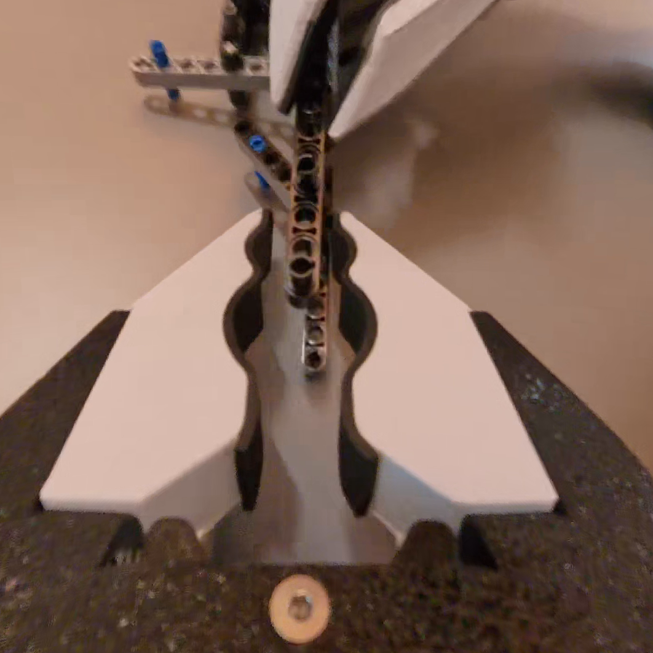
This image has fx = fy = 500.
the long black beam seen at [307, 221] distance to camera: 0.125 metres
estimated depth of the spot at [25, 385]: 0.140 metres
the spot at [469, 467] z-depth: 0.072 metres
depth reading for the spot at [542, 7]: 0.247 metres
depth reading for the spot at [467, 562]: 0.069 metres
